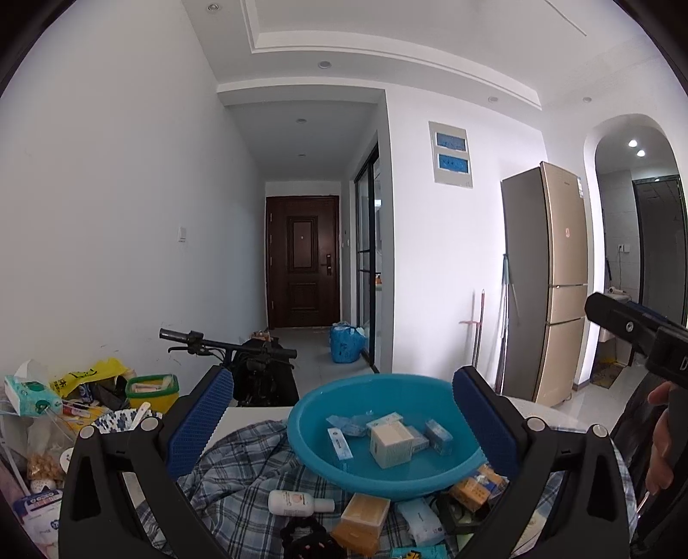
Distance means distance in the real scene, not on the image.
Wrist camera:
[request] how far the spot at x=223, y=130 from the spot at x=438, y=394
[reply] 7.4 ft
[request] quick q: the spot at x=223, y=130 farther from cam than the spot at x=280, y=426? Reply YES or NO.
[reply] YES
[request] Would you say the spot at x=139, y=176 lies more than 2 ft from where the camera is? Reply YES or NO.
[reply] YES
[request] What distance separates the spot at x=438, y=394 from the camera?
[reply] 1.6 ft
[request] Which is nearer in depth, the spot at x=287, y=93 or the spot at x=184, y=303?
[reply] The spot at x=184, y=303
